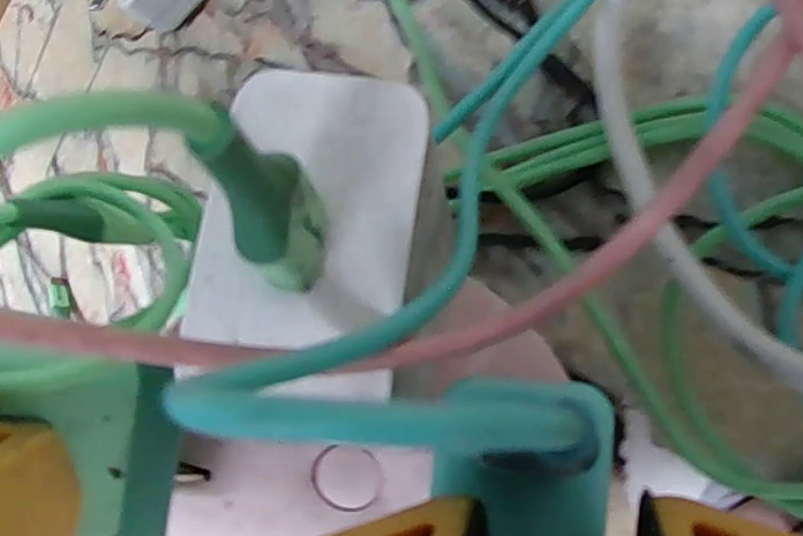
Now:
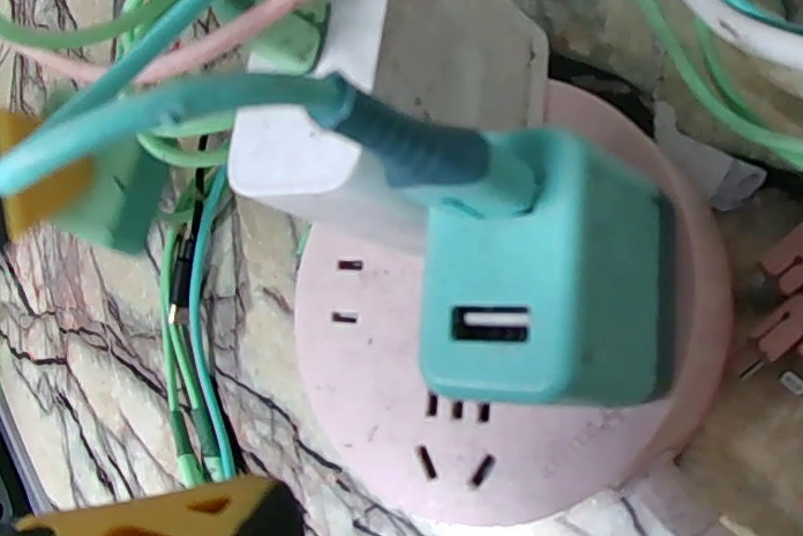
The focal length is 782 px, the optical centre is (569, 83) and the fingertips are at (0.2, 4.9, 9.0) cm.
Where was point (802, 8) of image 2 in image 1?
[781, 305]
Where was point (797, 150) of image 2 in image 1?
[781, 495]
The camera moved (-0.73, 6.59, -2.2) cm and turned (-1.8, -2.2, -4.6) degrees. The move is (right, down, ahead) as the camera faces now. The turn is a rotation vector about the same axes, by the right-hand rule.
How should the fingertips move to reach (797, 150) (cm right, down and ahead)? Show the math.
Match in image 1: (781, 495)
Lens distortion: too large to triangulate
Estimated depth ≈ 15.6 cm
Right of the camera ≈ 4.7 cm
Down from the camera ≈ 1.4 cm
Offset = (right, down, depth) − fingertips = (4.7, 1.4, 15.6) − (0.2, 4.9, 9.0) = (4.5, -3.5, 6.6) cm
Between the fingers? no
